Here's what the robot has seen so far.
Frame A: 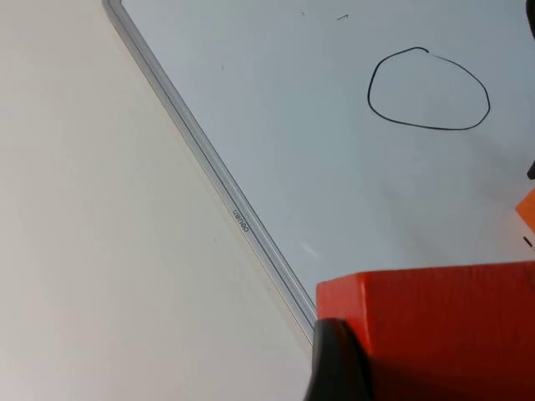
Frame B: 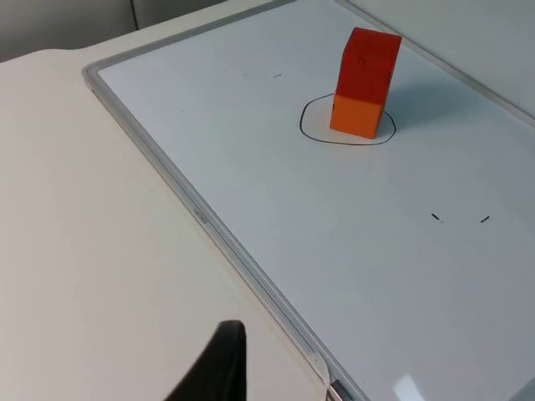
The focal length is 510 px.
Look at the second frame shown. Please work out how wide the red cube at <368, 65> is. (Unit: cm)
5.1 cm
